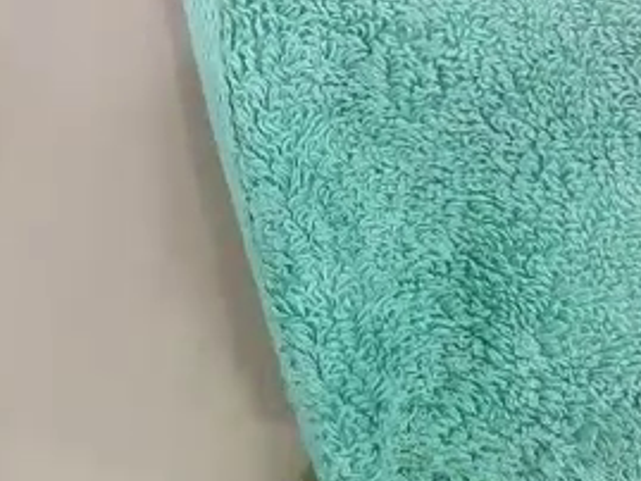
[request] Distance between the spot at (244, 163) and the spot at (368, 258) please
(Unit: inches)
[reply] 1.0 inches or so.
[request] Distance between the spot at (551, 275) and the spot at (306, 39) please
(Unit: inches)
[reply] 2.1 inches or so.
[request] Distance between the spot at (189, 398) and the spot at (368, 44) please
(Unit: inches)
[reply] 2.7 inches or so.
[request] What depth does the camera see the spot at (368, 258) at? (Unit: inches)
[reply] Around 5.3 inches.
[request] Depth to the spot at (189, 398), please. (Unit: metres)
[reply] Estimated at 0.147 metres.
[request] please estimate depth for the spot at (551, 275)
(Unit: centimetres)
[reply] It's roughly 13.5 centimetres from the lens.
